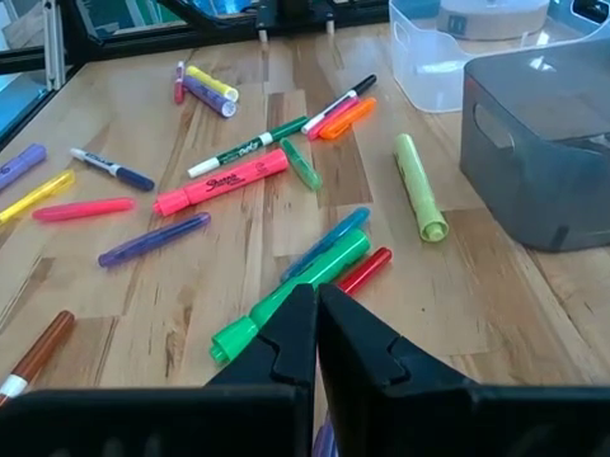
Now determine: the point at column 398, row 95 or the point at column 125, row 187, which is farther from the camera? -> the point at column 398, row 95
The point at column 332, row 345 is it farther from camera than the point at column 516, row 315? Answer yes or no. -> no
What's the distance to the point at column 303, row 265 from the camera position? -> 10.8 inches
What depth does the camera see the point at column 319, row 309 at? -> 3.5 inches
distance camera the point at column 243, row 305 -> 10.4 inches
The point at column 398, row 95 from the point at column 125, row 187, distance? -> 12.0 inches
